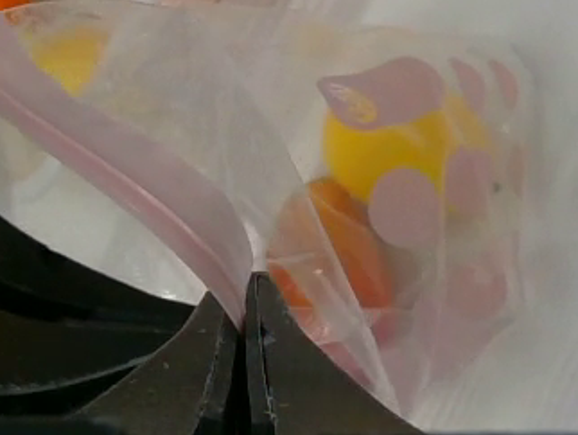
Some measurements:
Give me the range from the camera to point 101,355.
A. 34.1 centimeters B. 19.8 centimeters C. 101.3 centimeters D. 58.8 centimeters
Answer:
B
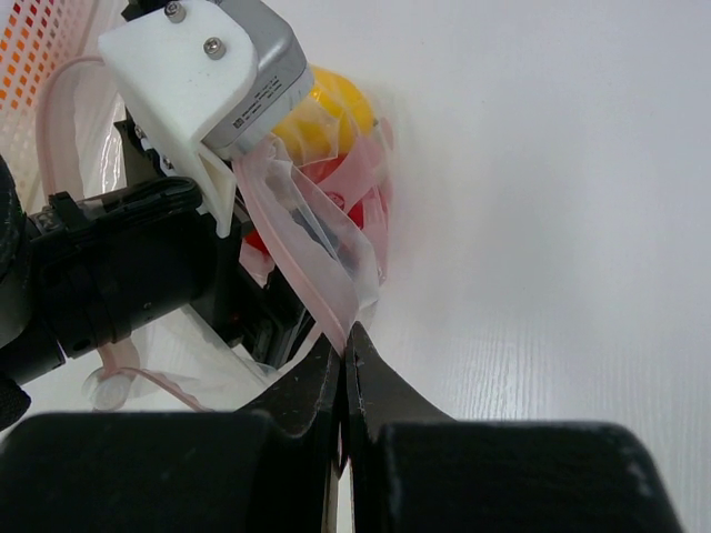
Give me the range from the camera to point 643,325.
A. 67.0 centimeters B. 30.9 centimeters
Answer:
B
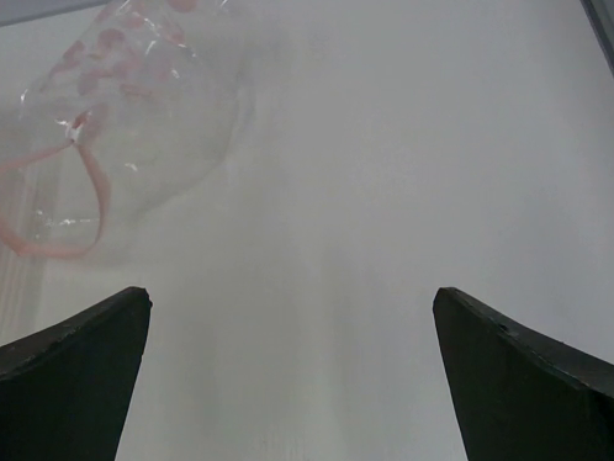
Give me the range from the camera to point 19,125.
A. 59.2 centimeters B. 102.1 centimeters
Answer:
A
